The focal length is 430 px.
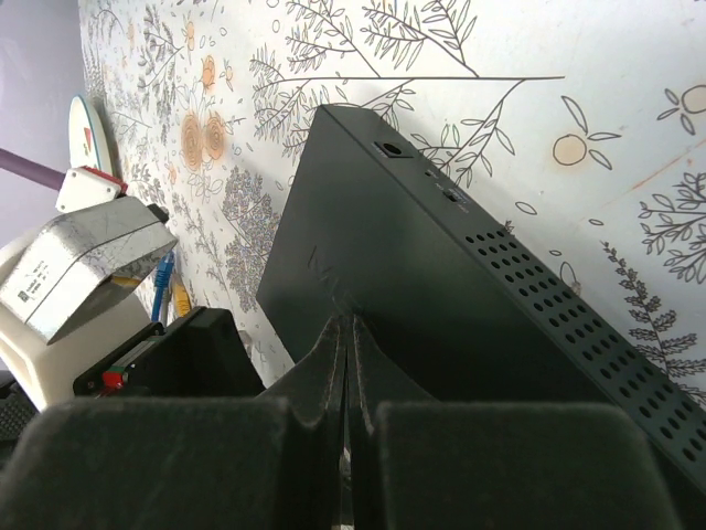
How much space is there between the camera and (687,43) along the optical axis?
0.090 metres

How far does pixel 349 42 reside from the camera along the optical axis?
0.168 meters

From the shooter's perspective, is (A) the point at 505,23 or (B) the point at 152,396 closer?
(A) the point at 505,23

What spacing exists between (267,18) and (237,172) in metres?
0.085

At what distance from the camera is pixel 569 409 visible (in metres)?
0.034

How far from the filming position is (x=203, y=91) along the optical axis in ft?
0.910

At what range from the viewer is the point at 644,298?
0.104 meters

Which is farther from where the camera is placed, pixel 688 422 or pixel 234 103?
pixel 234 103

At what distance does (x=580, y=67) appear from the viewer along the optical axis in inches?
4.19

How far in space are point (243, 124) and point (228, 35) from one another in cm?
5.0

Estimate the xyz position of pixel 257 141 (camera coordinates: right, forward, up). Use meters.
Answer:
(-0.052, 0.234, 0.069)

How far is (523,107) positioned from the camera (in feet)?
0.391

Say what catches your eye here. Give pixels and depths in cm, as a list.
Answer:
- switch (441, 298): 11.8 cm

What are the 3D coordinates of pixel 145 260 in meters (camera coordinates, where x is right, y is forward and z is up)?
(-0.071, 0.146, 0.003)

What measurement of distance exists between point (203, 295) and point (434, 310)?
25.3cm

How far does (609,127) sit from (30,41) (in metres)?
0.687

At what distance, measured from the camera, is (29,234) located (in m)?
0.136

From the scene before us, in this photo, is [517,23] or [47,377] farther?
[47,377]
